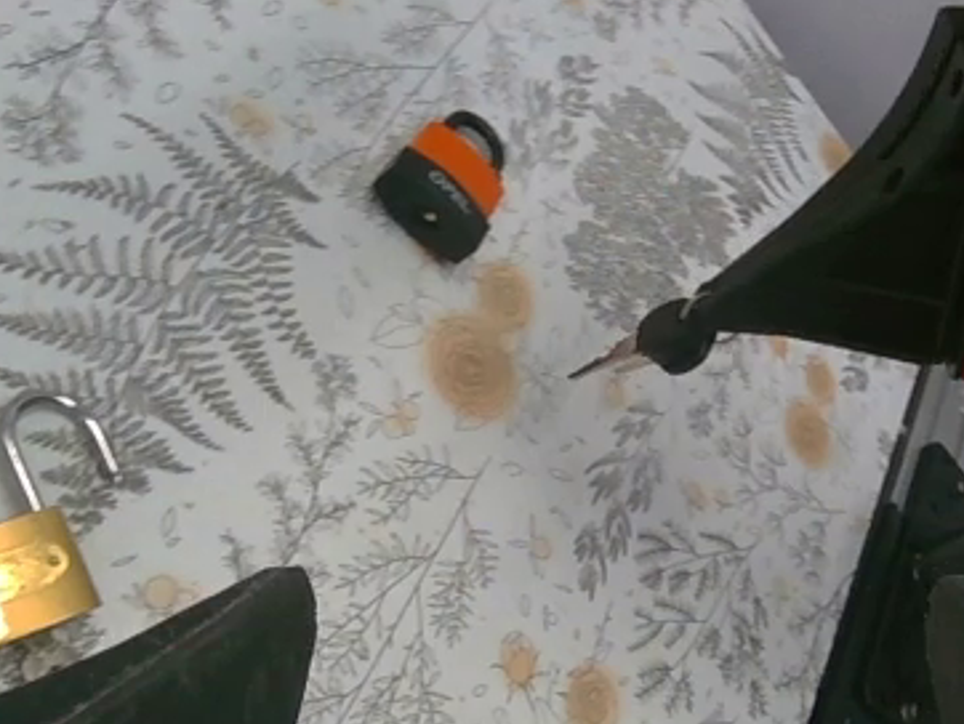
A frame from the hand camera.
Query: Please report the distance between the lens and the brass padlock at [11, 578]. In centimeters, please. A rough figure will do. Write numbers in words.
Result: twenty-seven centimetres
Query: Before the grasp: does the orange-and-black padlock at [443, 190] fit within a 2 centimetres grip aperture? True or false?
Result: false
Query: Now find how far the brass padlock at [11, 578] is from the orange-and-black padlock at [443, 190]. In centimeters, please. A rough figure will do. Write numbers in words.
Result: twenty-one centimetres
